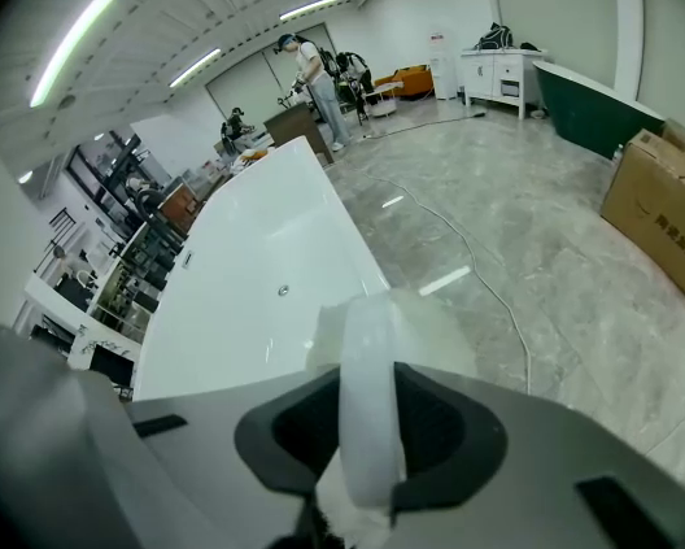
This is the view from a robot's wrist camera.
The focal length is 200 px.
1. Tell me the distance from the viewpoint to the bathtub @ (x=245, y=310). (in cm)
About 90.7 cm
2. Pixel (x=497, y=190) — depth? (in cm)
About 91.1 cm
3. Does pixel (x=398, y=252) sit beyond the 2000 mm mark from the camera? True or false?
False
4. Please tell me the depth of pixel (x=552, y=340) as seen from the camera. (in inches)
About 17.4 in
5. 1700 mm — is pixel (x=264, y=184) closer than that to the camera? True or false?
True
